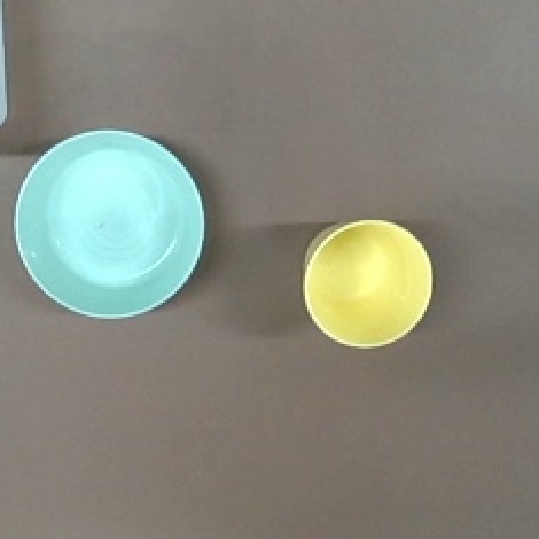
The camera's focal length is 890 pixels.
the mint-green bowl distance from viewpoint: 60.1 cm.
the yellow cup located at (368, 269) → the mint-green bowl located at (106, 221) length: 17.9 cm.
the yellow cup grasp width: 8.2 cm.
